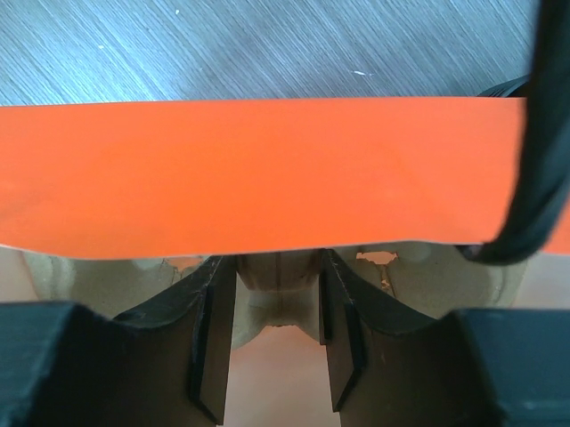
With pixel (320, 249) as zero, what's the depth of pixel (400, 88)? Roughly 151 mm.
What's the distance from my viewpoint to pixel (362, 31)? Roughly 286 mm.
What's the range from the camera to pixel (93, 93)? Roughly 304 mm.
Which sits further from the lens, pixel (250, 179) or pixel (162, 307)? Pixel (250, 179).
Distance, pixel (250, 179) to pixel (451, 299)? Roughly 117 mm.
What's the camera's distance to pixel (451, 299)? Roughly 170 mm.
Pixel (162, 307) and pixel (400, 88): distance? Roughly 277 mm.
